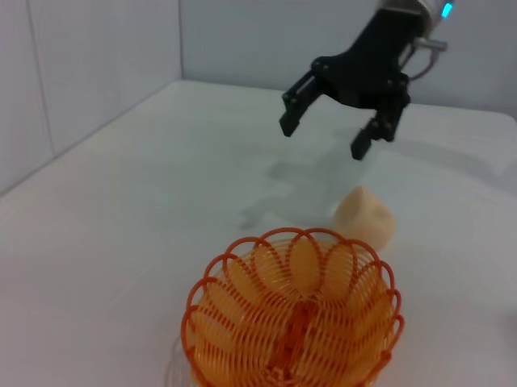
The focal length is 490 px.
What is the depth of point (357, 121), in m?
0.760
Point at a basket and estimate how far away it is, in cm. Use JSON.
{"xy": [296, 322], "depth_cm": 33.8}
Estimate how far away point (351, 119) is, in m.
0.763
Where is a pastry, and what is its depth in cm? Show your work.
Location: (365, 216)
Endpoints: (339, 204), (393, 231)
Size in the image = √((393 - 339)² + (231 - 204)²) = 60 px
Physical size ≈ 5.4 cm
Distance = focal length × physical size / size in the image = 490 × 5.4 / 60 = 44.1 cm
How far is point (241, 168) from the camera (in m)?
0.600
